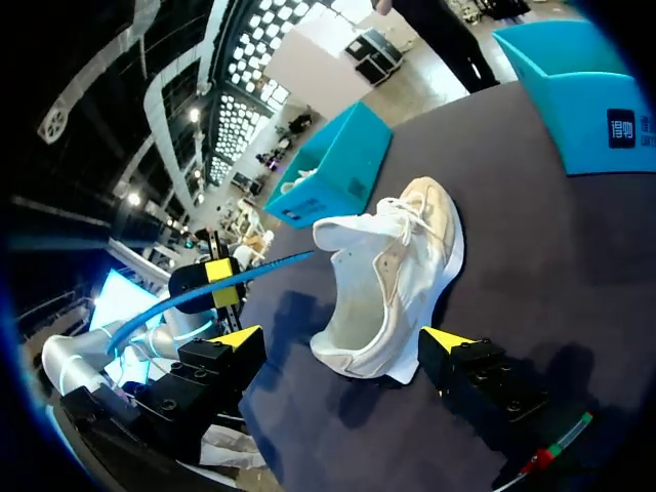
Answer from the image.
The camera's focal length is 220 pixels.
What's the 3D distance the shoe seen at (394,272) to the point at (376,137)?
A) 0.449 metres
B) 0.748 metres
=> A)
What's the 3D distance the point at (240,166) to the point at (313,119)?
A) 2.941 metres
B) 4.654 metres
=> A)
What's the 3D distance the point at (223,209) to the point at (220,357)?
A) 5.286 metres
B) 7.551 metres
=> B)
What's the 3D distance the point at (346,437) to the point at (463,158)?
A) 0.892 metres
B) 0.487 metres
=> B)
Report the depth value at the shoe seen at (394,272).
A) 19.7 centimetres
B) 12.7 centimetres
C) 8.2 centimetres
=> A)
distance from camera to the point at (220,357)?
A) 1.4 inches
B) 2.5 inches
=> B)
